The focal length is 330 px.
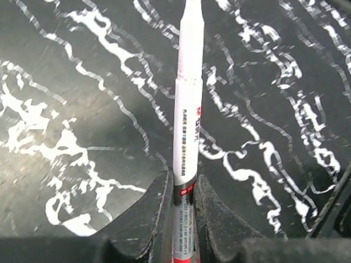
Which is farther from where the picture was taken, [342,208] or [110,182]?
[342,208]

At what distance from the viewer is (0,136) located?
9.93 inches

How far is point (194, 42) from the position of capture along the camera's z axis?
0.367 ft

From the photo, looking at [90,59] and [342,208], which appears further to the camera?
[342,208]

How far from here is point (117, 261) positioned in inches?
1.66

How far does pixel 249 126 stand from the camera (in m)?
0.354

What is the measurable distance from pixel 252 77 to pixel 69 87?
0.201 m

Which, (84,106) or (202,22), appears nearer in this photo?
(202,22)

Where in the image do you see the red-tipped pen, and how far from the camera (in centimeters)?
(187, 97), 12.0 centimeters

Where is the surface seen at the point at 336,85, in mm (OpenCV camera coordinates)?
(215, -61, 432)

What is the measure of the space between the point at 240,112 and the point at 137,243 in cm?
29.5

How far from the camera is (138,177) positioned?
0.289 meters

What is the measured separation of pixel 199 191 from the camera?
12.0 cm

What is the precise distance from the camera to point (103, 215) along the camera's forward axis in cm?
26.9

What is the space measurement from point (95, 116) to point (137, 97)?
4.4cm

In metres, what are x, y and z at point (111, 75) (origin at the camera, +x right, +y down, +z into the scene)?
(-0.057, -0.051, 0.302)

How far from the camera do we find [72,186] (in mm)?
265

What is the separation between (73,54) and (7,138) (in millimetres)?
91
